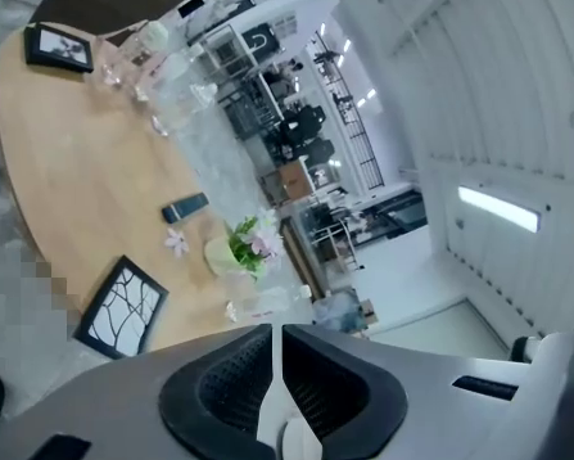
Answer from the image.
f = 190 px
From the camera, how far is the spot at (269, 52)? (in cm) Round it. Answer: 260 centimeters
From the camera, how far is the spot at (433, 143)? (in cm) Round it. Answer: 258 centimeters
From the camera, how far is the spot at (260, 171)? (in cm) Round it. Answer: 313 centimeters
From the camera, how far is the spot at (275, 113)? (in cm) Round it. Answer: 260 centimeters
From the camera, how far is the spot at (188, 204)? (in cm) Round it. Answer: 46 centimeters
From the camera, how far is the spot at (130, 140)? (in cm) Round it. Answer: 35 centimeters
